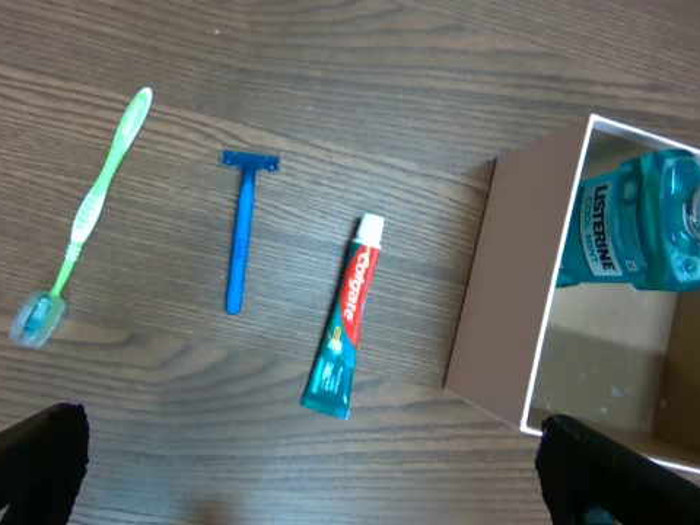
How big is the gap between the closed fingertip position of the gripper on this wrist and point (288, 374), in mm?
250

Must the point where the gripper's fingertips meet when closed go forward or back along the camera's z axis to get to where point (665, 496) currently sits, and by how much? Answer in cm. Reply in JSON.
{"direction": "back", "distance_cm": 2.9}

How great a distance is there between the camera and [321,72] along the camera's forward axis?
352 millimetres

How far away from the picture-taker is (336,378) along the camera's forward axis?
1.089 ft

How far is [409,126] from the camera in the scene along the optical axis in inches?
14.40

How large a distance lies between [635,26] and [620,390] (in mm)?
302

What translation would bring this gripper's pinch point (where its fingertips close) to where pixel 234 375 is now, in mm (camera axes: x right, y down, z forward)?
(-73, 46, 234)

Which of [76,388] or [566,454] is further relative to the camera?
[76,388]

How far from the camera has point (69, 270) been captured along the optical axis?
302mm

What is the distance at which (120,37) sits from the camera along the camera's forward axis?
319 mm

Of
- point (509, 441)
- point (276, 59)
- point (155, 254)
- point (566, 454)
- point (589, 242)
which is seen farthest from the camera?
point (509, 441)

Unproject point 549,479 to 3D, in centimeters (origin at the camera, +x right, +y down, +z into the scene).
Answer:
(3.8, 4.2, 9.4)

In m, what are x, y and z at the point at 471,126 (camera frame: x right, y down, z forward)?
(0.094, -0.106, 0.378)

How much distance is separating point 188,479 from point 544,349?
283mm

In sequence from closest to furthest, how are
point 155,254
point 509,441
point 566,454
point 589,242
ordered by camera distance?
point 566,454
point 589,242
point 155,254
point 509,441

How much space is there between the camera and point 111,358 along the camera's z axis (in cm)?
31.0

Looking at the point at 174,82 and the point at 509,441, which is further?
the point at 509,441

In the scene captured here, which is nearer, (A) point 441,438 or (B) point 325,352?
(B) point 325,352

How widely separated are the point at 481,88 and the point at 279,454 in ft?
1.04

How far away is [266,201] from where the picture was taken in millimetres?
338

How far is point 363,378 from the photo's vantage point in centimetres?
35.0

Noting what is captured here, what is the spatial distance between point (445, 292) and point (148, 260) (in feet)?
0.72

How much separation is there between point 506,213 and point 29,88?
1.119ft

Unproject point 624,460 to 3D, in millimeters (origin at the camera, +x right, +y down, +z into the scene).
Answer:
(42, 30, 75)

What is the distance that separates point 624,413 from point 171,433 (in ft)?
1.16

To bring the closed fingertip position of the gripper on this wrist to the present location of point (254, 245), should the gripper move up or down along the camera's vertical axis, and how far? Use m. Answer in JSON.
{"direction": "up", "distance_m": 0.046}

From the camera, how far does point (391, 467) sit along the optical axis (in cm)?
35.3
